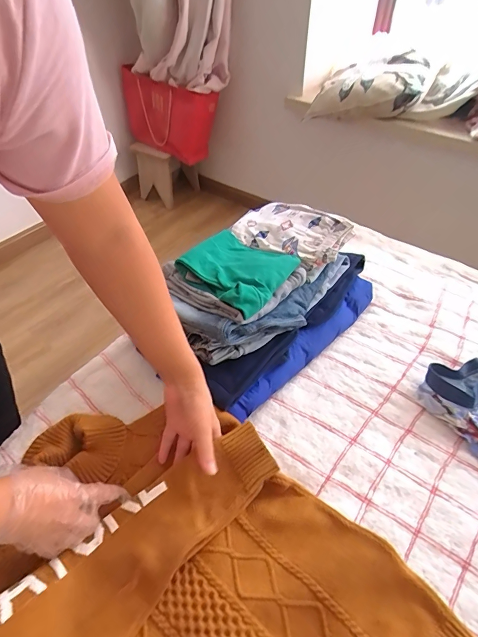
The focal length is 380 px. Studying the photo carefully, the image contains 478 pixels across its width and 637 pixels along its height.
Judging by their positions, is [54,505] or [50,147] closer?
[50,147]

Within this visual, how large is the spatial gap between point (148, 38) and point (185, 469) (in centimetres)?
150.9

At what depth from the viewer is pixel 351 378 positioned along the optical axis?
2.073ft

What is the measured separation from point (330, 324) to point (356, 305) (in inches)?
3.88

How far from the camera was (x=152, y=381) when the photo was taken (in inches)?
24.89

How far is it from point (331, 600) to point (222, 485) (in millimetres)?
168

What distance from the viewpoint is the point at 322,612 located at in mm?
411

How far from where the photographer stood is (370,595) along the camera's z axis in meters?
0.420

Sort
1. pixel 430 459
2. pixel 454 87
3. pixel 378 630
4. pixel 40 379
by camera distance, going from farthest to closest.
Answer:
pixel 40 379
pixel 454 87
pixel 430 459
pixel 378 630

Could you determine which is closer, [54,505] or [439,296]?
[54,505]

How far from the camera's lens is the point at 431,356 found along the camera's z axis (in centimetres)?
66.2

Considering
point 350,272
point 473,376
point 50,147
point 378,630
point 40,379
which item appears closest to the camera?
point 50,147

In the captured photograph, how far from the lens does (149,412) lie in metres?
0.598

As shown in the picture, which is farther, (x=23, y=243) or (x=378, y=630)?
(x=23, y=243)

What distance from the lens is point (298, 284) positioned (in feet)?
2.026

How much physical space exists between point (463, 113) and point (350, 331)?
1290 millimetres

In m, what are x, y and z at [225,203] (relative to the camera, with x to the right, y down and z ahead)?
(-0.068, -0.578, 1.937)

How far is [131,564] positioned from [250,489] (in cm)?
15.9

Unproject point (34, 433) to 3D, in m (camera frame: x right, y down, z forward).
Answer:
(-0.298, 0.168, 0.560)

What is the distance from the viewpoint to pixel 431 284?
808mm

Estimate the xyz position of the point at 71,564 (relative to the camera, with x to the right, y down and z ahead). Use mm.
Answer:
(-189, 279, 436)

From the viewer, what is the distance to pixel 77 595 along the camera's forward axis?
416mm

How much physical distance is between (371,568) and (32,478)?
384 millimetres
